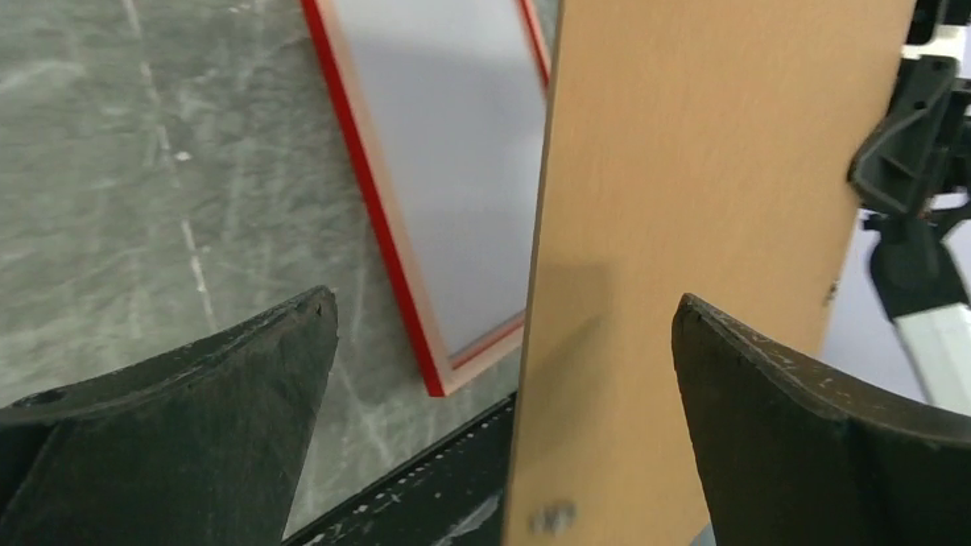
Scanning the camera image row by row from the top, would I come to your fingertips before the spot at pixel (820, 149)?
no
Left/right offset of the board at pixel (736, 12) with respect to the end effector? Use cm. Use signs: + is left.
-7
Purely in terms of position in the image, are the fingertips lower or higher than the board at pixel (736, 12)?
lower
